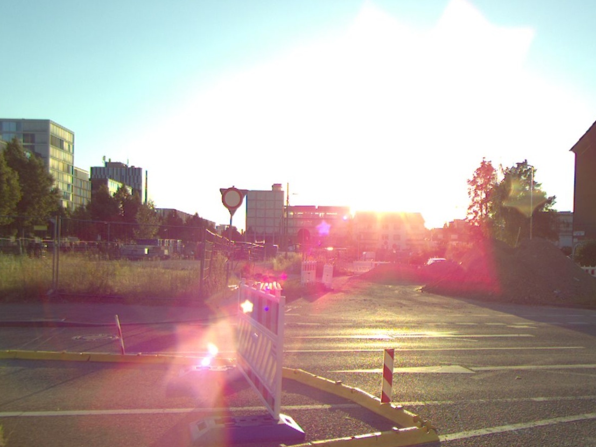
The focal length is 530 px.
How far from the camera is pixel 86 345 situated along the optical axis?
763cm

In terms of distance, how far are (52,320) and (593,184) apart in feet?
127

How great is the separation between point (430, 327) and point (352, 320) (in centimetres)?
179

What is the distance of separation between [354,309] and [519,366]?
274 inches

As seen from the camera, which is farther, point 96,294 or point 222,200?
point 222,200

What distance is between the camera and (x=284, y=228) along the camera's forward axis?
62.5 metres

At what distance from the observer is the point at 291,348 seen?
790 cm

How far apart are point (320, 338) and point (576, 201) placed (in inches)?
1466

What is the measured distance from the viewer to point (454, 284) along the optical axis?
21.9m

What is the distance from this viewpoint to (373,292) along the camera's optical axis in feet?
67.1

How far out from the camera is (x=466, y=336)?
9.43 metres

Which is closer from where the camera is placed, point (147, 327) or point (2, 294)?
point (147, 327)

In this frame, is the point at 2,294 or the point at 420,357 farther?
the point at 2,294

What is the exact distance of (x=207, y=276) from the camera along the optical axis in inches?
608

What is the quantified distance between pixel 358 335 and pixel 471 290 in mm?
12521

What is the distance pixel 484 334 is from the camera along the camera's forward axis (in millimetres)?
9745

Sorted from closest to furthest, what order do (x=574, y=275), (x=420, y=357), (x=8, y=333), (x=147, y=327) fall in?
(x=420, y=357), (x=8, y=333), (x=147, y=327), (x=574, y=275)

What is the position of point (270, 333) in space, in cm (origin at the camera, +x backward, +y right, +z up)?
(-424, -23, -85)

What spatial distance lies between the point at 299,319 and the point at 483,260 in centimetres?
1233

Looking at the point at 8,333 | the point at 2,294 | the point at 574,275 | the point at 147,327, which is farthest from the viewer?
the point at 574,275

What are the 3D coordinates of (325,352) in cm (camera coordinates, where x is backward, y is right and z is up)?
(-767, 41, -182)

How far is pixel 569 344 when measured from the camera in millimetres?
8697

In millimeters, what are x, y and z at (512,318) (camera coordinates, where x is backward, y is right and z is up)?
(-12450, 5094, -2170)
